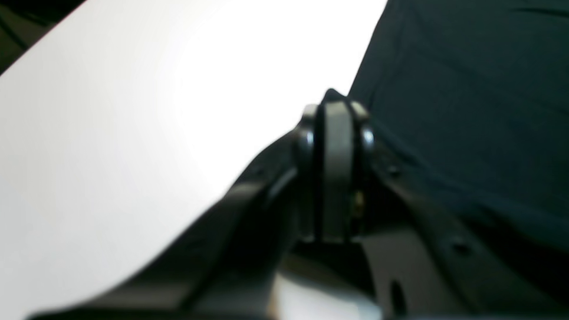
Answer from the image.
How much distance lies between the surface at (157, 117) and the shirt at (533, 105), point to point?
About 31.8 cm
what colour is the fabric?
It's a very dark navy, almost black.
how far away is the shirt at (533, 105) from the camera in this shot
About 25.7 cm
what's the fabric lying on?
A white surface
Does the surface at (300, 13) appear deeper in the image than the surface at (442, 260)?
Yes
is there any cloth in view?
Yes, there's cloth in view.
